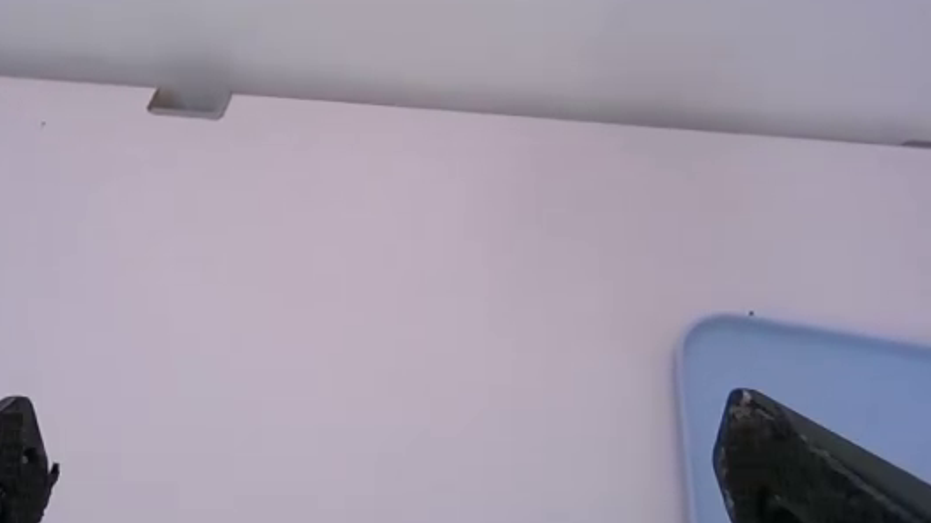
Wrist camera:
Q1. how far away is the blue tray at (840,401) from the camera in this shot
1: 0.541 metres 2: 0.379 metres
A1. 2

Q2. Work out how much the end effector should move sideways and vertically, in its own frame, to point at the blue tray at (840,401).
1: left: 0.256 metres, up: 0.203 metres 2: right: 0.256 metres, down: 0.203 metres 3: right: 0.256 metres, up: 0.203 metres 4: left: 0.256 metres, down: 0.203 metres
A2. 2

